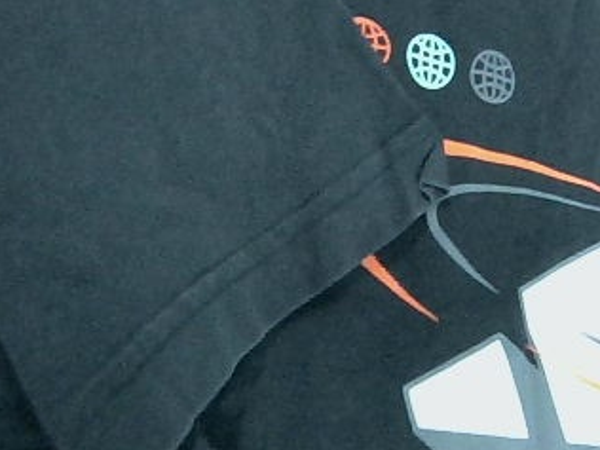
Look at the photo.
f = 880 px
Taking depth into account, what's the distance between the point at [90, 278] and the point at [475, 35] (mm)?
154 millimeters
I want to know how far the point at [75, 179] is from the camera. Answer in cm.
21.7 centimeters
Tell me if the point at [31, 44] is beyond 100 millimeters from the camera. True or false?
true
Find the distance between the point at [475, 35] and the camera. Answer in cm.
29.1 centimeters
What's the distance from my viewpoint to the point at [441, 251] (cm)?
27.1 centimeters
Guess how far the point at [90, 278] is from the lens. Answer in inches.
8.2 inches
